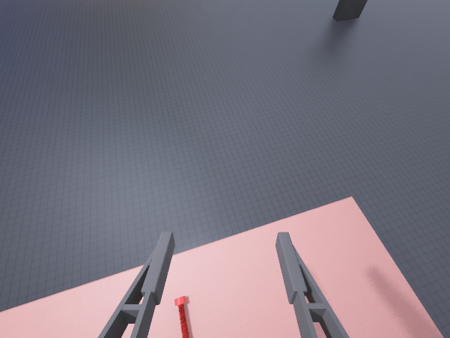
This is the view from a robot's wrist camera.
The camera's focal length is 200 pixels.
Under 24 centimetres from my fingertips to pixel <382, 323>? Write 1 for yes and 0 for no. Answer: 0
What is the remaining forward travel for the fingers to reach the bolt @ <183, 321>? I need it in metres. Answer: Approximately 0.039 metres.
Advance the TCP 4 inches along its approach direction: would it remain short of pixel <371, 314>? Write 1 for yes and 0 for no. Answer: 0
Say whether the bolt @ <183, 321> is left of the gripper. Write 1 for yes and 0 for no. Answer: 1
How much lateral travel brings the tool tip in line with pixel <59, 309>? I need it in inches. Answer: It comes to 9.4 inches to the left.
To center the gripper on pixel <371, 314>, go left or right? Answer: Right, judging by the image.
